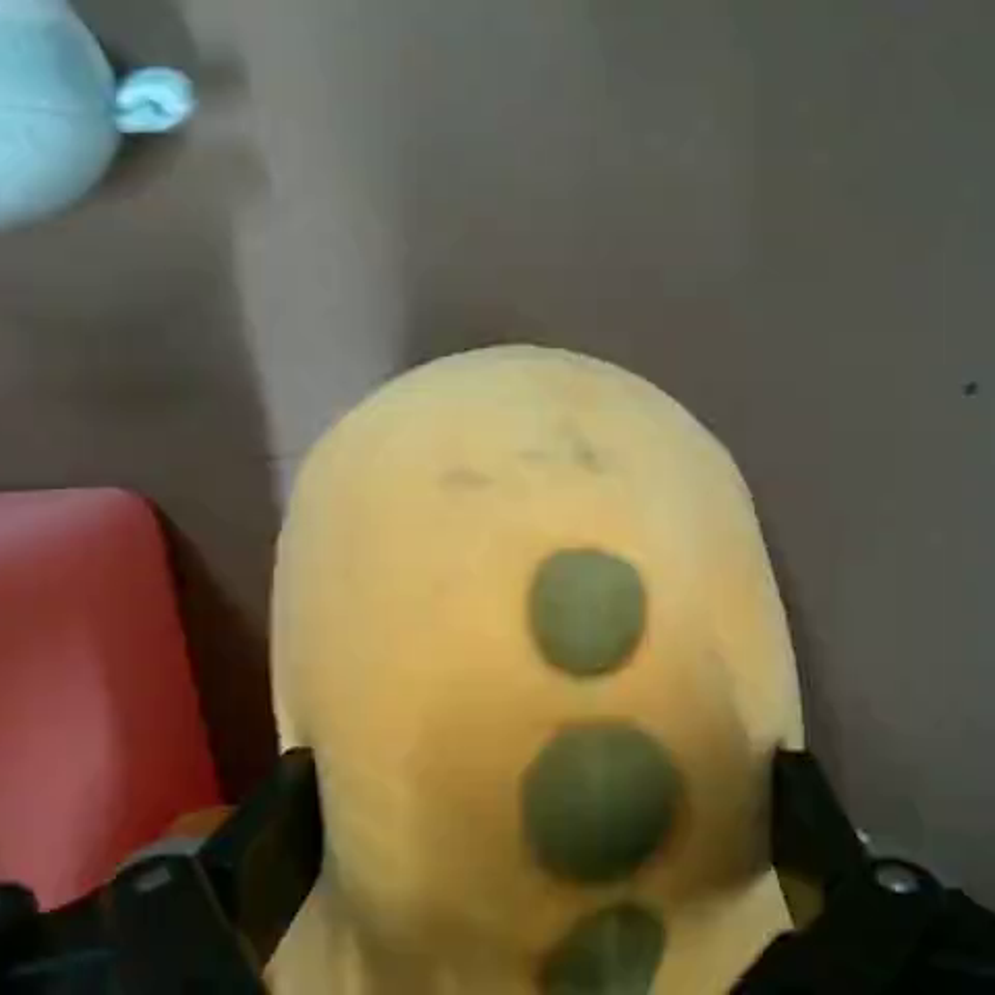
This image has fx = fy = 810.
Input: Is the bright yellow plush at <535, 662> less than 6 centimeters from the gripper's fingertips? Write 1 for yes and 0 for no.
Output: 1
